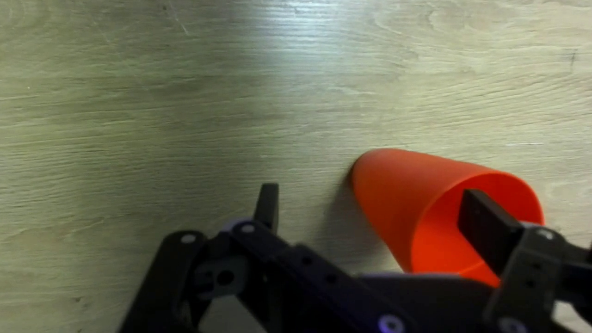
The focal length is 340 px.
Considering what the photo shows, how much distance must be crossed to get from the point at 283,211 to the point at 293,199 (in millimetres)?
14

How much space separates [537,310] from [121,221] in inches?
11.17

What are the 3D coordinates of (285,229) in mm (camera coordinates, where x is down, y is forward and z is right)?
(56, 309, -12)

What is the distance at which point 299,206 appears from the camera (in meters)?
0.307

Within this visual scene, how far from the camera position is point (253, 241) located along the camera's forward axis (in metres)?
0.109

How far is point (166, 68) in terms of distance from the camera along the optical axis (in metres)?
0.259

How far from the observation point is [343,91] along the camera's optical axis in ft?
0.957

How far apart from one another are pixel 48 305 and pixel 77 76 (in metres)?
0.190

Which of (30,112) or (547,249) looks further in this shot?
(30,112)

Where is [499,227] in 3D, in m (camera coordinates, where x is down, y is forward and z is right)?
(0.022, 0.128, 0.076)

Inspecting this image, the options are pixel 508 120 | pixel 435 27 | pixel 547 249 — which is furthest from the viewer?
pixel 508 120

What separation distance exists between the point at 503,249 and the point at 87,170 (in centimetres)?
27.8

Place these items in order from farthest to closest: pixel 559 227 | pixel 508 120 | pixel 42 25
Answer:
pixel 559 227 > pixel 508 120 > pixel 42 25

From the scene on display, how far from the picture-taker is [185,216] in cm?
28.8

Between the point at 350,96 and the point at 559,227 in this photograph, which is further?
the point at 559,227

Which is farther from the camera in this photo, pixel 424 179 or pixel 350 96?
pixel 350 96

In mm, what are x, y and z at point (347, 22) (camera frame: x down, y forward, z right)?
(-120, 279, 41)

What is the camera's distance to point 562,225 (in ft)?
1.237

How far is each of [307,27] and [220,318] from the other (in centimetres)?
26.9

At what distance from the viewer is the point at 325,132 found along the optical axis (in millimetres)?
296

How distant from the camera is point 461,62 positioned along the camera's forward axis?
30.8cm

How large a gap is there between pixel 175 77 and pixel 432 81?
0.724 ft

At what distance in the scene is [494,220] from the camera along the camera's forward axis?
0.430ft
